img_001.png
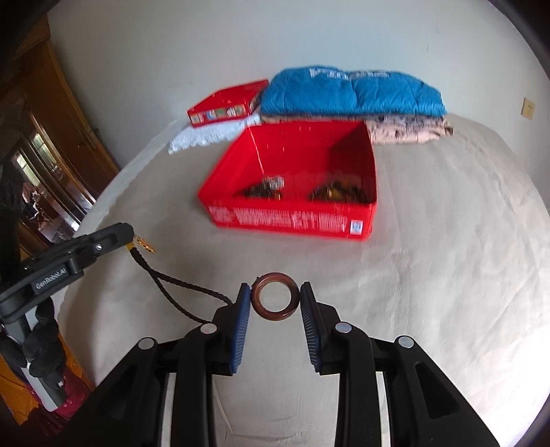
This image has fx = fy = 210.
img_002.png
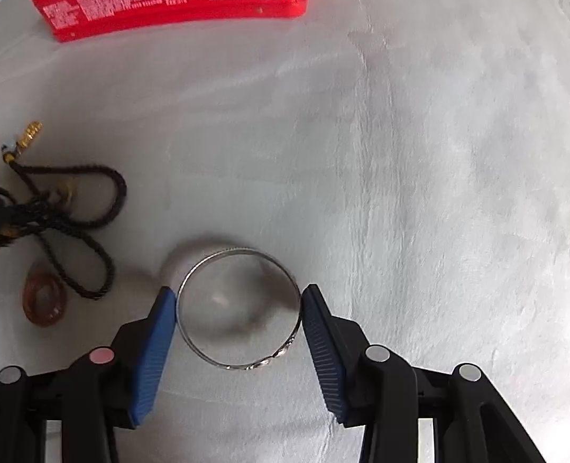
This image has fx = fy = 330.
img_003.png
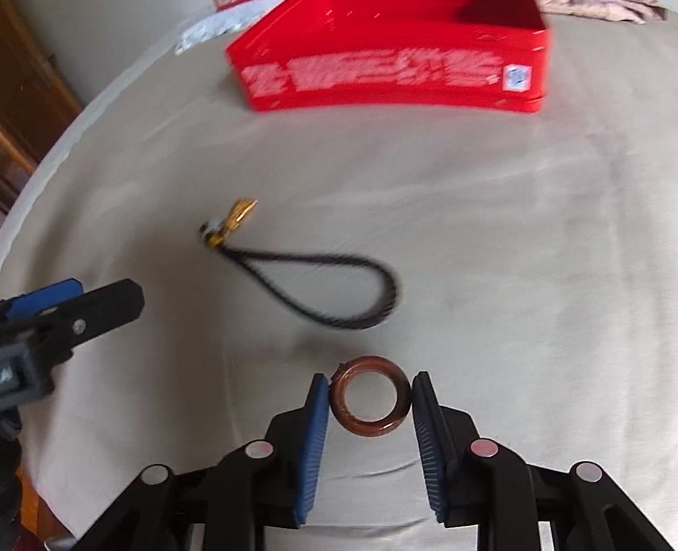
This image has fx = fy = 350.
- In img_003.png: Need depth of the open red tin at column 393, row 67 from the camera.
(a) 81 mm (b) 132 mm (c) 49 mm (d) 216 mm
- (d) 216 mm
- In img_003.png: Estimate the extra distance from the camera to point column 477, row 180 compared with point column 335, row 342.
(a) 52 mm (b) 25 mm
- (b) 25 mm
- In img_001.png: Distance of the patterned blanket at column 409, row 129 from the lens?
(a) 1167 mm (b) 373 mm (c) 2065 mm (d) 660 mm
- (b) 373 mm
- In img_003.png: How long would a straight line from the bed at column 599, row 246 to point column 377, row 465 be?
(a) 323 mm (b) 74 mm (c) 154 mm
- (c) 154 mm
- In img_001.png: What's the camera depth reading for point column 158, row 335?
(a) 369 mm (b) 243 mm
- (b) 243 mm
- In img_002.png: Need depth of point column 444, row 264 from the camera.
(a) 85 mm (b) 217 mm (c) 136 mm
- (c) 136 mm
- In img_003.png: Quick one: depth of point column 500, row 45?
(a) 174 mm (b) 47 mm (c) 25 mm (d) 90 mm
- (a) 174 mm
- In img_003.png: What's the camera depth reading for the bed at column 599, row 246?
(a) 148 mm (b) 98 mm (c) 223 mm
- (a) 148 mm
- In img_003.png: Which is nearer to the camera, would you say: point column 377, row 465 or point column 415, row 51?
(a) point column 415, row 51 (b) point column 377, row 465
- (b) point column 377, row 465
